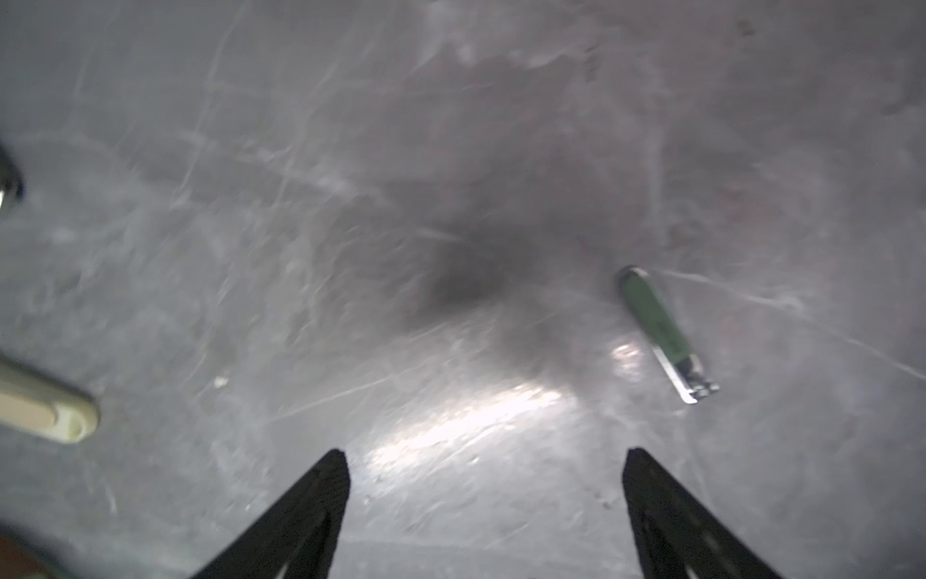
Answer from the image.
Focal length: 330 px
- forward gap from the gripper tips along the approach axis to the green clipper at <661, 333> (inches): 2.1
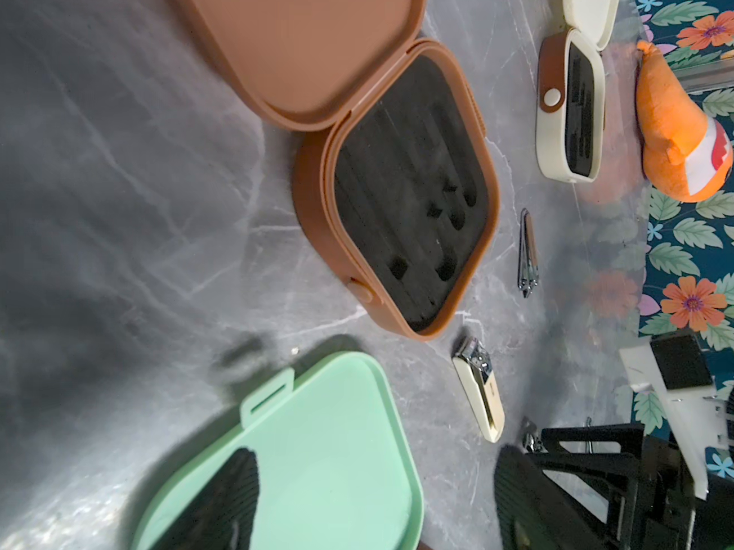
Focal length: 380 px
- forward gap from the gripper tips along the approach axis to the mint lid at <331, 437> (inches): 1.9
